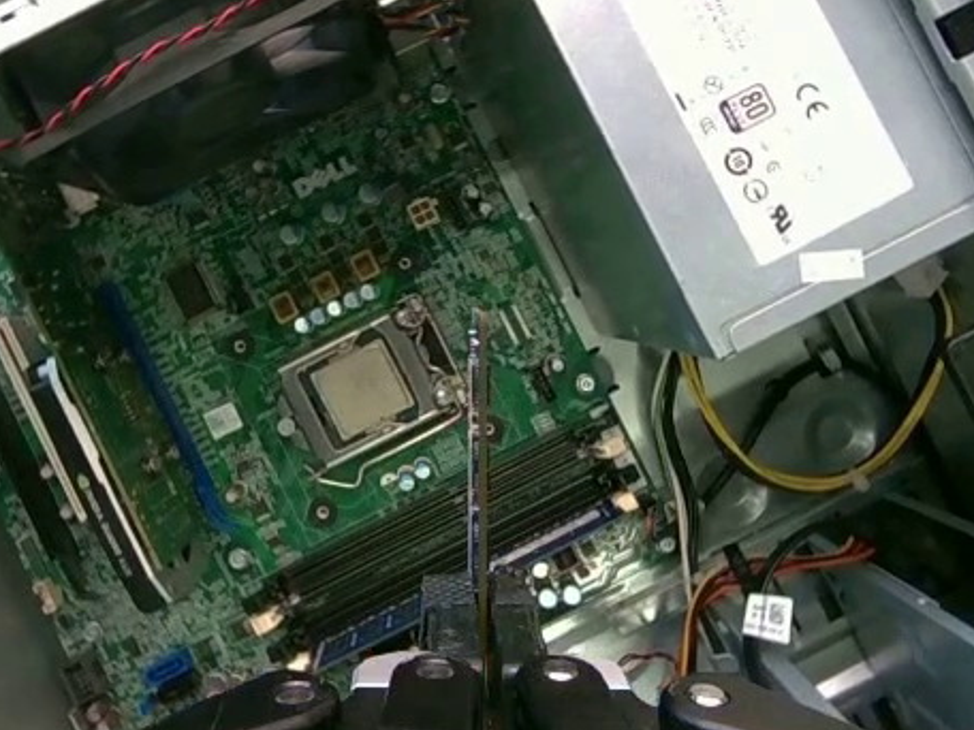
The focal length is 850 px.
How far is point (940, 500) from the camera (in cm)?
33.8
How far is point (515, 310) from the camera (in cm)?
34.4
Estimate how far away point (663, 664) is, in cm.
34.0
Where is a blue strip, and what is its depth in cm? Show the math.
Pixel: (112, 293)
Endpoints: (105, 284), (227, 533)
Apparent size = √((227 − 105)² + (533 − 284)²) = 277 px
Physical size ≈ 11.2 cm
Distance from the camera = focal length × physical size / apparent size = 850 × 11.2 / 277 = 34.4 cm
